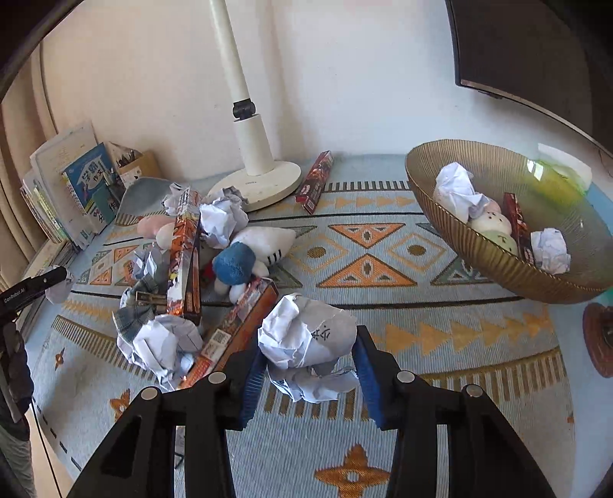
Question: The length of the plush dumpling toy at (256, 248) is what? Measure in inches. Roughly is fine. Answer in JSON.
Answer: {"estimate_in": 3}

